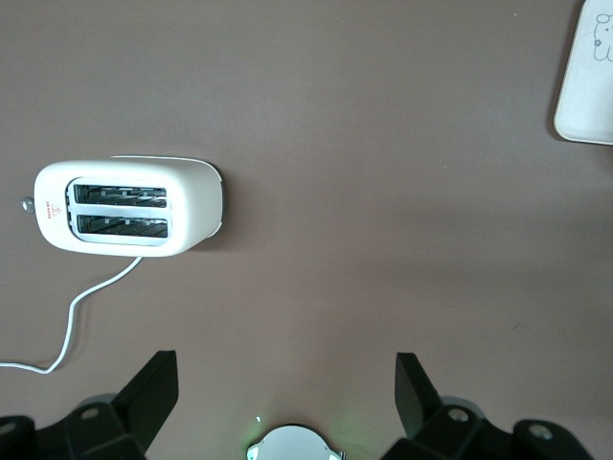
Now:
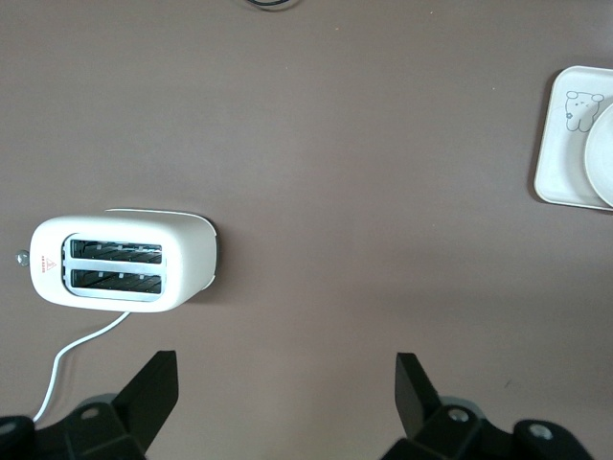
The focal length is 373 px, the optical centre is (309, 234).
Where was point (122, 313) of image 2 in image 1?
[134, 259]
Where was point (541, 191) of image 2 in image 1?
[561, 128]
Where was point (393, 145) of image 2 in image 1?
[404, 81]
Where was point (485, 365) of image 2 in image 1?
[493, 308]
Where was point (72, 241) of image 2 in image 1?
[75, 186]
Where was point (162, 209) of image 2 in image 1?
[165, 155]
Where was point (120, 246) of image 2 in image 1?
[124, 193]
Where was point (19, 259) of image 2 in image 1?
[24, 205]
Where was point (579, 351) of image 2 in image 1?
[590, 293]
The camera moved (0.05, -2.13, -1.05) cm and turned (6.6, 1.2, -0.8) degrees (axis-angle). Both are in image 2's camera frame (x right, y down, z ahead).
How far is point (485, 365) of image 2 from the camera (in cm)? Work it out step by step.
Match in image 1: (493, 308)
Lens distortion: small
Corrected for the turn = (493, 308) rotated by (-6.6, -1.2, 0.8) degrees = (487, 356)
Parallax in y = 356 - 365 = -9 px, too small to triangulate
Depth ≈ 65.6 cm
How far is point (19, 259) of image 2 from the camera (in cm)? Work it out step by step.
Match in image 1: (24, 205)
Lens distortion: small
Corrected for the turn = (24, 205) rotated by (-6.6, -1.2, 0.8) degrees = (12, 244)
Parallax in y = 244 - 259 = -15 px
Pixels from centre = 244 - 234 = 10 px
Depth = (focal length × move down - pixels from centre × move ahead) / parallax = (373 × (-2.13) - 10 × (-1.05)) / (-15) = (-794.49 - (-10.5)) / (-15) = -783.99 / (-15) = 52.3 cm
